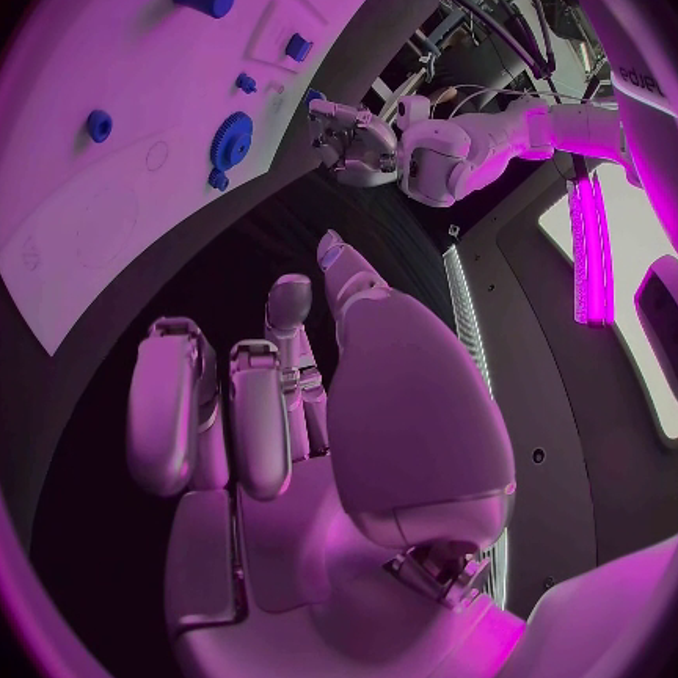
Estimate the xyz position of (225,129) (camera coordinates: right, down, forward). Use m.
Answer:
(-0.120, -0.173, 0.159)

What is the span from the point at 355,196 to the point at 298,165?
1.35 meters

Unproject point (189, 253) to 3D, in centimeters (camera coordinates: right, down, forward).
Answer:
(-24.0, -10.7, 27.8)

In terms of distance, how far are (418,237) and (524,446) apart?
2083 mm

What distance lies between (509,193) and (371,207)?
2.17 m

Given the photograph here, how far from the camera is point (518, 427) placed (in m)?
1.12

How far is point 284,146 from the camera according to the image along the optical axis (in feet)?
1.11

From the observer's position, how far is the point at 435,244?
2719 millimetres

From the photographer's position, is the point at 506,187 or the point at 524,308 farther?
the point at 506,187

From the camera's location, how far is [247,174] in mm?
287

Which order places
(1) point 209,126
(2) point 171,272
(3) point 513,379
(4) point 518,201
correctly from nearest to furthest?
1. (1) point 209,126
2. (2) point 171,272
3. (3) point 513,379
4. (4) point 518,201

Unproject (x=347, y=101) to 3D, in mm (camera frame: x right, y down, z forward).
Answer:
(20, -500, 418)

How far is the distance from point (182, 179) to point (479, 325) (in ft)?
7.44

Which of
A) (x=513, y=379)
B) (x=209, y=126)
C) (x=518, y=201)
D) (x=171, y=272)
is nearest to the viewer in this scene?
(x=209, y=126)

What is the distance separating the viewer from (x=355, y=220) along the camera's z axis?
1.52 meters

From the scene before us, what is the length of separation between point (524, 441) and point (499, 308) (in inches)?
41.56

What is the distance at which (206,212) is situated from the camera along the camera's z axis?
257 millimetres

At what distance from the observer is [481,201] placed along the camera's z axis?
2.27 metres

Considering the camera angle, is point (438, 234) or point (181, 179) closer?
point (181, 179)

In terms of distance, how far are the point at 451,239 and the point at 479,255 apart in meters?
0.57

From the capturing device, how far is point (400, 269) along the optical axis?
1.73 metres

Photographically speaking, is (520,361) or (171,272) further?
(520,361)

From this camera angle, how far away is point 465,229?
8.319 ft
